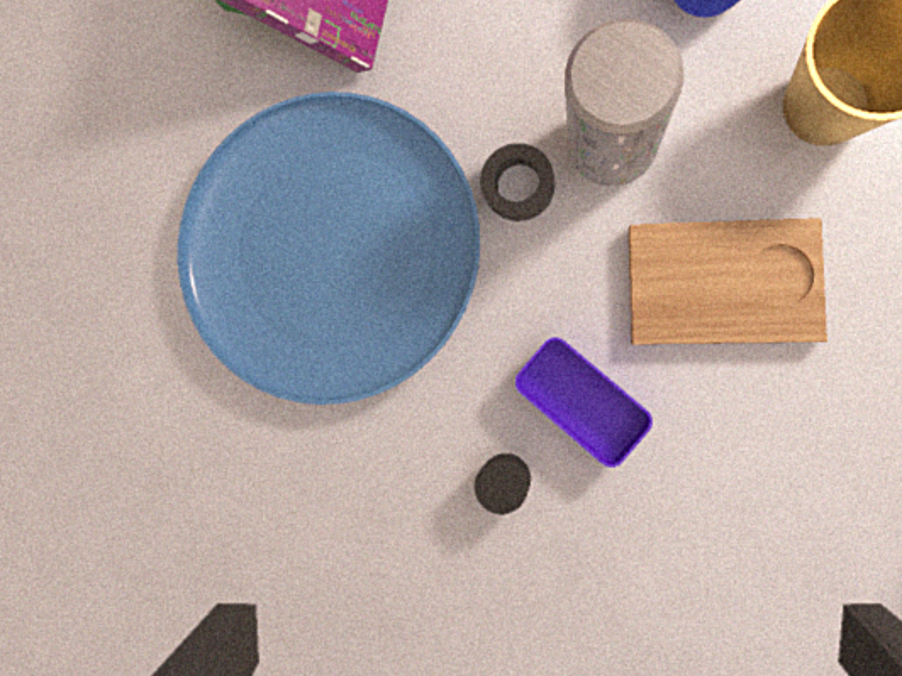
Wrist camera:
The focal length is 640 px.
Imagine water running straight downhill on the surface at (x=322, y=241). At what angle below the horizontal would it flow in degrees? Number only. 0
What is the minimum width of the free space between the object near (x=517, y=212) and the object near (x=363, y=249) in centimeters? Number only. 0.7
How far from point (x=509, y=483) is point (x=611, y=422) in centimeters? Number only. 8.6
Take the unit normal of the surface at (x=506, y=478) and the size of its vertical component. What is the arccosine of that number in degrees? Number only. 0
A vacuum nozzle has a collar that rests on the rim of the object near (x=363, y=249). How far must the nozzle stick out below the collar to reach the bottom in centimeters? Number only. 1.8
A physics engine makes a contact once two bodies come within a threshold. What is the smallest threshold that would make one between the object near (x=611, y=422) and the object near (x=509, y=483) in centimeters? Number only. 3.8
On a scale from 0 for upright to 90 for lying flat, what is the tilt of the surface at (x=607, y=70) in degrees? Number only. 90
